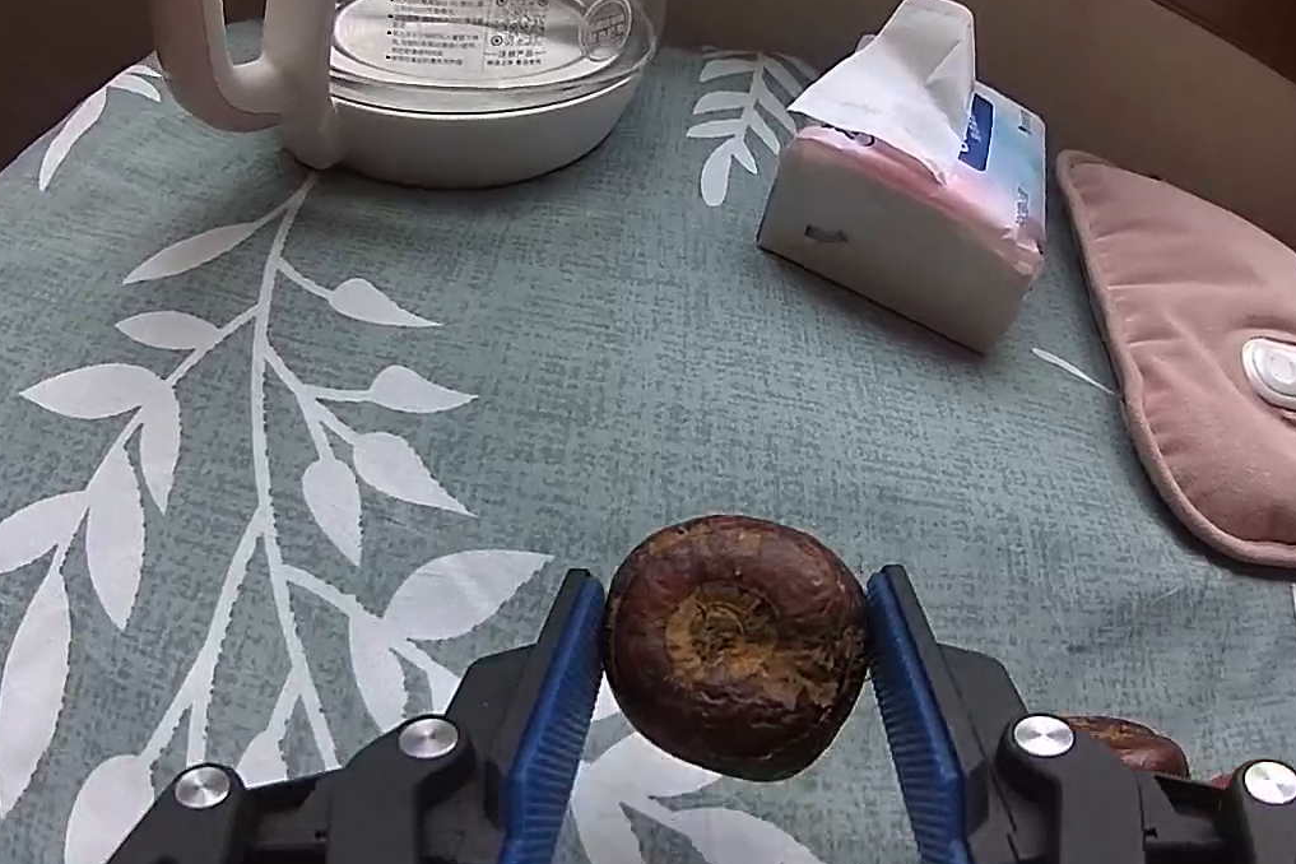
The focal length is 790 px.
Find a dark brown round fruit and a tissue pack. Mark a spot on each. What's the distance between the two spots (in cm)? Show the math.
Dark brown round fruit: pixel (732, 653), depth ~ 10.7 cm
Tissue pack: pixel (944, 250), depth ~ 24.3 cm
Offset across the image ~ 10.6 cm
Depth offset = 24.3 - 10.7 = 13.6 cm
Straight-line distance = sqrt(offset across the image**2 + depth offset**2) = sqrt(10.6**2 + 13.6**2) = 17.2 cm
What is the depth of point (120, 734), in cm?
10.5
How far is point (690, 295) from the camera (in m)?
0.24
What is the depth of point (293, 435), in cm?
16.3
